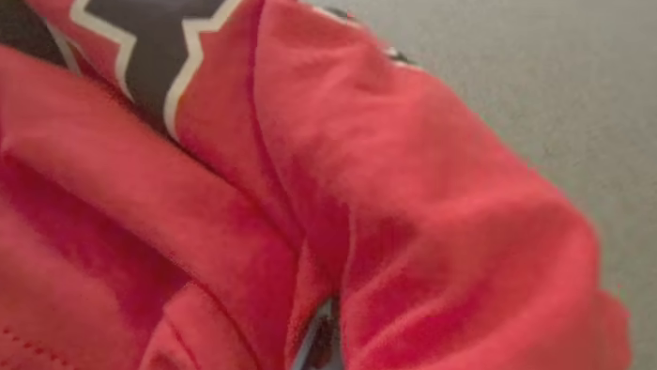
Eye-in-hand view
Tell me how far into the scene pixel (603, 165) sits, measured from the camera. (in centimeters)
Roughly 24.6 centimeters
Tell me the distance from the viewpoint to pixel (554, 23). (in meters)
Roughly 0.309 meters
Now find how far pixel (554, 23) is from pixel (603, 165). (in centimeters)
Roughly 11.3 centimeters
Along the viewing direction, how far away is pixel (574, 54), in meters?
Roughly 0.295 meters
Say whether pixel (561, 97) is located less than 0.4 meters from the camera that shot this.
Yes
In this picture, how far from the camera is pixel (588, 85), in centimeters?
Roughly 28.0 centimeters
